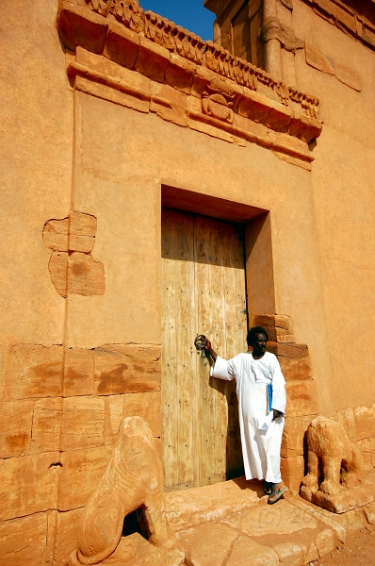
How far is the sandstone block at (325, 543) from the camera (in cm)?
275.4
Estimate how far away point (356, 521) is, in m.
3.076
